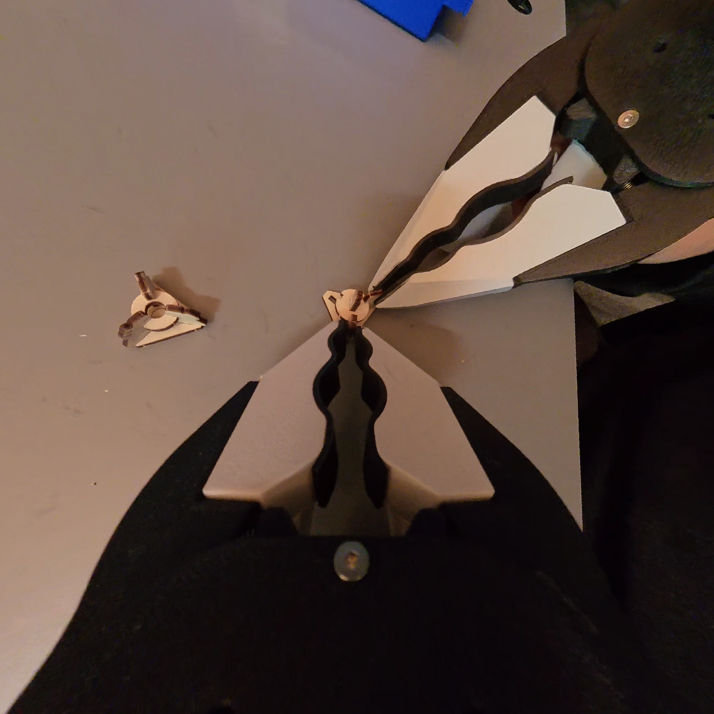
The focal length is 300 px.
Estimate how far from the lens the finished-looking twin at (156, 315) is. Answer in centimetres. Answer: 13.2 centimetres.
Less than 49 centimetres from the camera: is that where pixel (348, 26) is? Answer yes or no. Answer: Yes.
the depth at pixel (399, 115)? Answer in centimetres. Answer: 21.2 centimetres.
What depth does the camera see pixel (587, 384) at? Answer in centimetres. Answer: 23.9 centimetres.
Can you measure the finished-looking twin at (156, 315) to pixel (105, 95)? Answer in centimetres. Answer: 12.0 centimetres.
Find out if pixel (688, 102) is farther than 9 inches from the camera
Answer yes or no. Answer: No.
